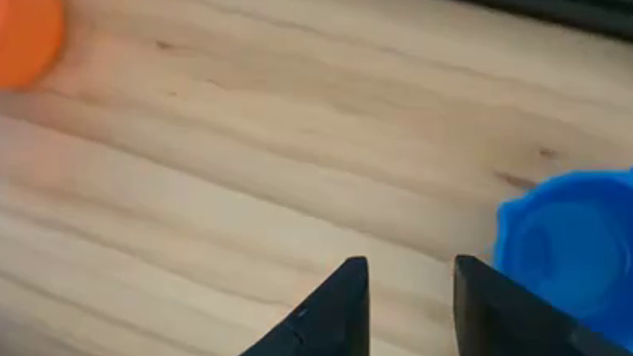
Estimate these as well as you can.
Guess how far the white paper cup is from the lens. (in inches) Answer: This photo doesn't show any white paper cup.
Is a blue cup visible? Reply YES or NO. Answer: YES.
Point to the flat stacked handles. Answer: The camera can't see the flat stacked handles from here.
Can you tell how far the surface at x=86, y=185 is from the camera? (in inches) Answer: 12.8 inches.
